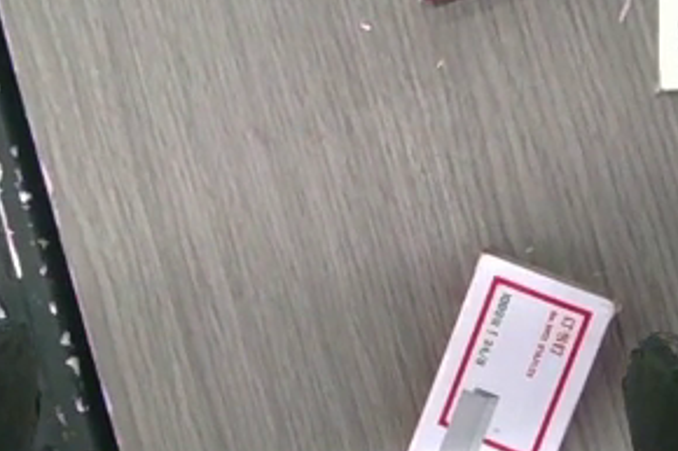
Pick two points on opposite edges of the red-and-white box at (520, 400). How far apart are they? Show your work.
Real size ≈ 3.5 cm
Opposite edges: (440, 370), (569, 418)
Apparent size = √((569 - 440)² + (418 - 370)²) = 138 px
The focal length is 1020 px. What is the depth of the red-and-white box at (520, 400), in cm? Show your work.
Depth = focal length · real size / apparent size = 1020 · 3.5 / 138 = 25.9 cm
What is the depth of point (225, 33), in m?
0.292
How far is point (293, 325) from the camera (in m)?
0.292
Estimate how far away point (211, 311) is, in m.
0.297
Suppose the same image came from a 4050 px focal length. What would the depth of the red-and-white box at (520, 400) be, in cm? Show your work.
Depth = focal length · real size / apparent size = 4050 · 3.5 / 138 = 102.7 cm
